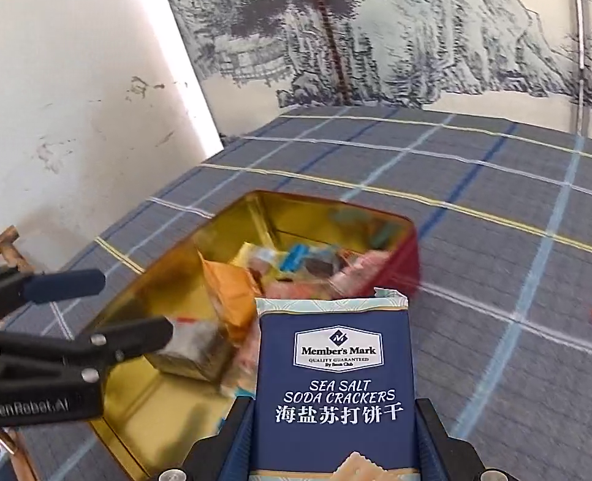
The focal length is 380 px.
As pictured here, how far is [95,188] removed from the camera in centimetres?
99.5

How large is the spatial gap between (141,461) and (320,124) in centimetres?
58.6

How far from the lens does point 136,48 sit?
95.7cm

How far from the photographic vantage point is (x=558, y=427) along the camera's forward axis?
0.15m

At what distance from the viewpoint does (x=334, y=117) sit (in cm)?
66.4

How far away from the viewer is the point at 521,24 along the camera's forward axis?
1.588 ft

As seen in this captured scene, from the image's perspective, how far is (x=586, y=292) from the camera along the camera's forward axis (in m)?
0.21

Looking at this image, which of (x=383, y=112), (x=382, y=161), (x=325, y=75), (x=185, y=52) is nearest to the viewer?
(x=382, y=161)

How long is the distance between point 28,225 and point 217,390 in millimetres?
949

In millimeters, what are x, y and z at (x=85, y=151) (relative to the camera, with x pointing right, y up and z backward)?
(-601, 277, -945)

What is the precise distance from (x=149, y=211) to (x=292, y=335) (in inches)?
18.67

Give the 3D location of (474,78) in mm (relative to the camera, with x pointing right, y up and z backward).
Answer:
(317, 317, -604)

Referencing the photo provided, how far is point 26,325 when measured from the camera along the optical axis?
395 mm

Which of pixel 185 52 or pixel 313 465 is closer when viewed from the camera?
pixel 313 465

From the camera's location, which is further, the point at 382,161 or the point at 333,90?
the point at 333,90

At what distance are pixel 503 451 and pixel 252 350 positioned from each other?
0.16 metres

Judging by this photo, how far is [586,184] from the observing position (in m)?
0.32

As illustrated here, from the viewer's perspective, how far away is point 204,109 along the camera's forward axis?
3.653 feet

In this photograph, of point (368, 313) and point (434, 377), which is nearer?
point (368, 313)

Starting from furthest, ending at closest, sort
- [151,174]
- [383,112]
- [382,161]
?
1. [151,174]
2. [383,112]
3. [382,161]

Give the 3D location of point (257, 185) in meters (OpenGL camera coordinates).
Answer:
(-0.051, 0.073, -0.491)

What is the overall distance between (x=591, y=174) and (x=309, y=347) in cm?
41.3

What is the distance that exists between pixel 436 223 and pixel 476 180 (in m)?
0.10
